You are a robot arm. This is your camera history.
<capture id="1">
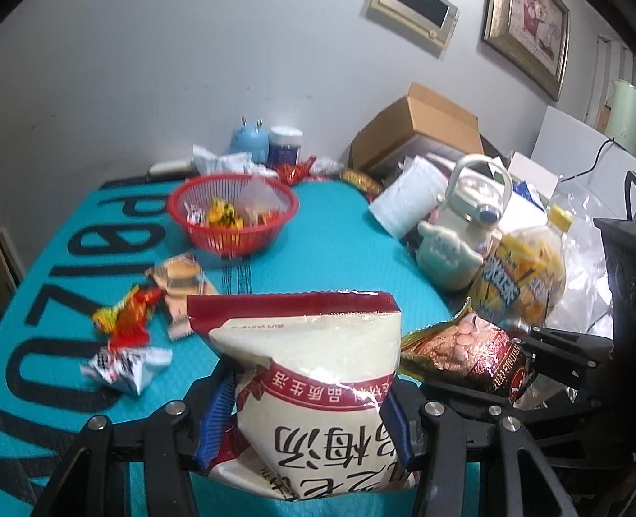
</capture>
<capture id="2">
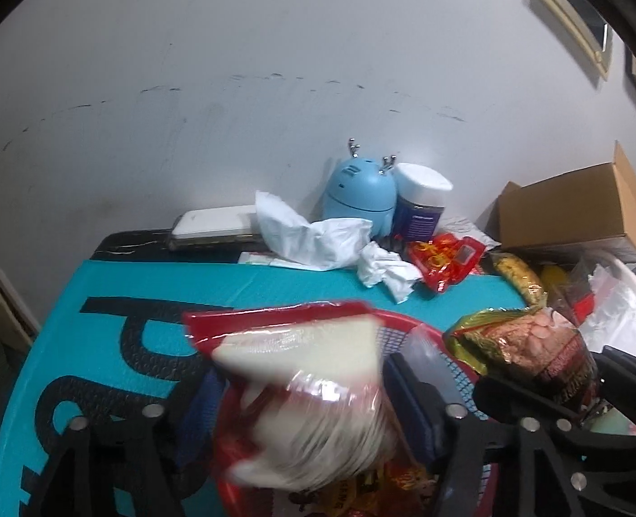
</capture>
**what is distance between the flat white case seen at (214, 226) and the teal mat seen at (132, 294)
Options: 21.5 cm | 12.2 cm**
12.2 cm

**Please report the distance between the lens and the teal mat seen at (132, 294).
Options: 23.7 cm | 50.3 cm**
23.7 cm

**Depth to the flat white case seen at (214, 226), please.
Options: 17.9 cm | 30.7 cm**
30.7 cm

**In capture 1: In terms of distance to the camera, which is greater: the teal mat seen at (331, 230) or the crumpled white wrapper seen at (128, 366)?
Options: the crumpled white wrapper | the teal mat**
the teal mat

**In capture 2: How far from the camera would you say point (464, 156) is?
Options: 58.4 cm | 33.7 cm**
33.7 cm

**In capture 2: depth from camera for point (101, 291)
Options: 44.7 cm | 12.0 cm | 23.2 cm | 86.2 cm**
23.2 cm

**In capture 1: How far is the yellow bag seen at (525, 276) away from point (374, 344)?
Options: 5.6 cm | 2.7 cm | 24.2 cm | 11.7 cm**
24.2 cm

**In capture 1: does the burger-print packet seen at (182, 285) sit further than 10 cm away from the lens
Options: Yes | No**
Yes

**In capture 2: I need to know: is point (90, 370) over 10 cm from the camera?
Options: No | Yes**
Yes

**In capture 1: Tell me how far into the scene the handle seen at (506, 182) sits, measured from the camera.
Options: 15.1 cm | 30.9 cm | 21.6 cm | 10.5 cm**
30.9 cm

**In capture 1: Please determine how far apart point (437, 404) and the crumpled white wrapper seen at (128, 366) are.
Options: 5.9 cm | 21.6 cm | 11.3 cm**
21.6 cm

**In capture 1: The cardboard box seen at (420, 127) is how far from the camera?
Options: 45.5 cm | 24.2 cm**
45.5 cm

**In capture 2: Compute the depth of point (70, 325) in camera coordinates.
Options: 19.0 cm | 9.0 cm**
19.0 cm

